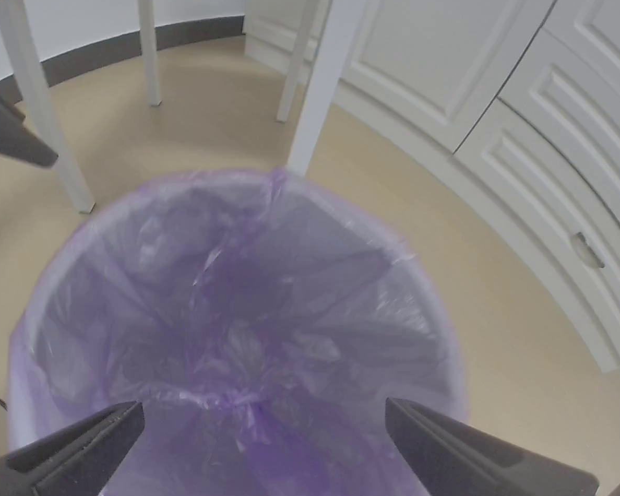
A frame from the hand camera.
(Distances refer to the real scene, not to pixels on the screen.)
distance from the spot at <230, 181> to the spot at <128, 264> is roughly 80 millimetres
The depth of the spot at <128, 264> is 136 millimetres.
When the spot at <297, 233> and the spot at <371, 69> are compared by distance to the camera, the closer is the spot at <297, 233>.
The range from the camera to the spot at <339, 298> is 183 millimetres.
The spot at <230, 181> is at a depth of 162 millimetres.
